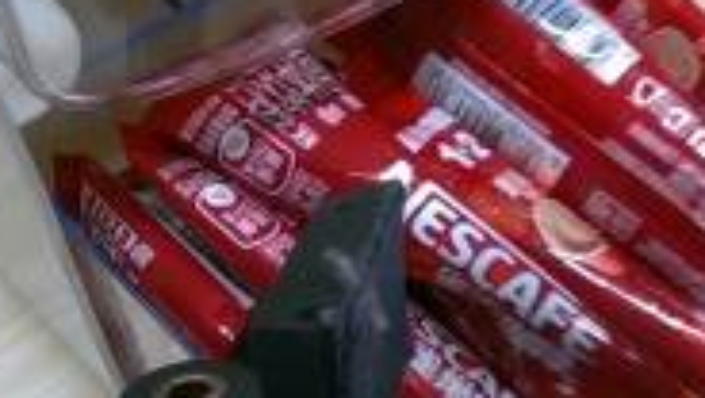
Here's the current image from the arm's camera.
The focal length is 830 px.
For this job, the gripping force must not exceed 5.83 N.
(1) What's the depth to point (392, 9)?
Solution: 16.1 cm or so.
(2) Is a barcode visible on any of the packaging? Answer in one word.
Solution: Yes
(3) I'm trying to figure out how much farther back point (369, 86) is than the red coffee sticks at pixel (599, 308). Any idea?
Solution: Just about 4.2 cm.
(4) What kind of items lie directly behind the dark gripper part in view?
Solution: Coffee stick sachets
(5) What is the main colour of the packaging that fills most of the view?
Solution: Red
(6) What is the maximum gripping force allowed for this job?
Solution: 5.83 N
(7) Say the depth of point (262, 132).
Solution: Maybe 12.9 cm.
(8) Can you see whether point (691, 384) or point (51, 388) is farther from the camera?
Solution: The more distant is point (51, 388).
